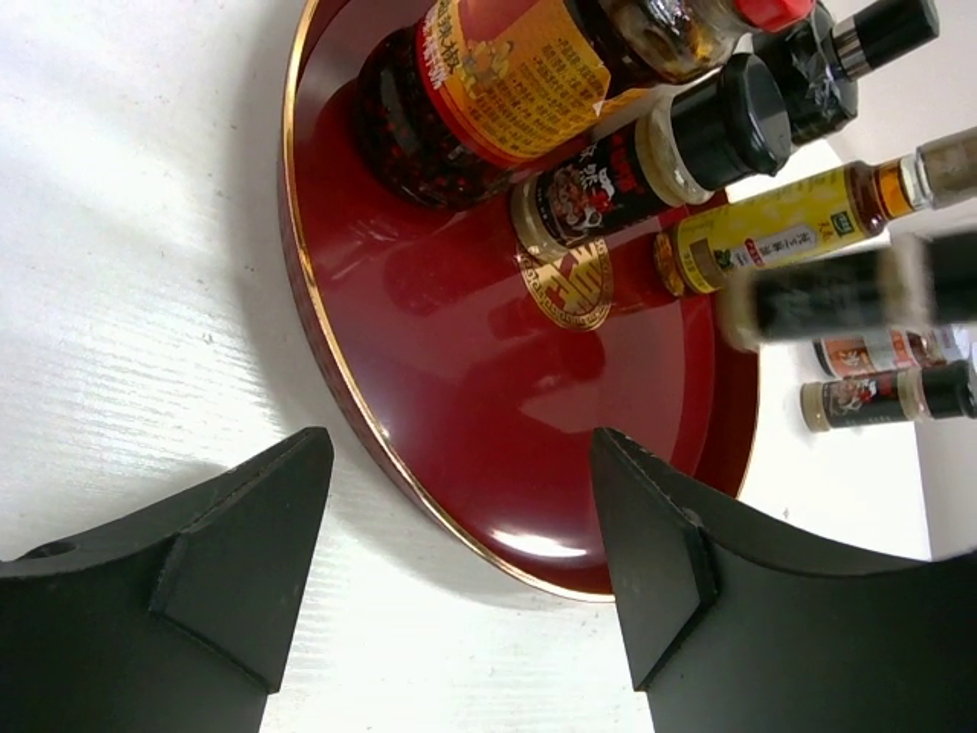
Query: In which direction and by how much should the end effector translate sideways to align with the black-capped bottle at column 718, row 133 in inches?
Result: right 3.3 inches
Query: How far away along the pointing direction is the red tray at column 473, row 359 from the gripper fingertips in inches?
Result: 2.8 inches
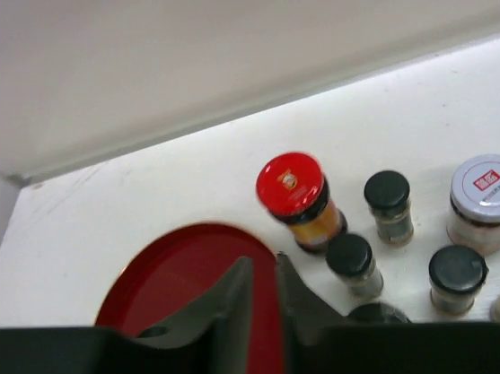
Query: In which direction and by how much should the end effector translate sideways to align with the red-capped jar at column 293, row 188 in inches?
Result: right 0.9 inches
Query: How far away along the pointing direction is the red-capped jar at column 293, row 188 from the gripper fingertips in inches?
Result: 5.8 inches
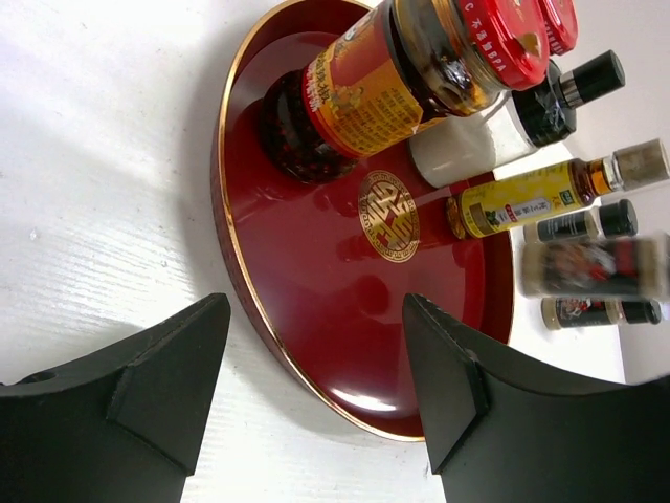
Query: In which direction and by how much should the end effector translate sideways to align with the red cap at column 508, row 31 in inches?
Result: right 2.6 inches
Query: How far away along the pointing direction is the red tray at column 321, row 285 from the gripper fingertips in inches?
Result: 2.3 inches
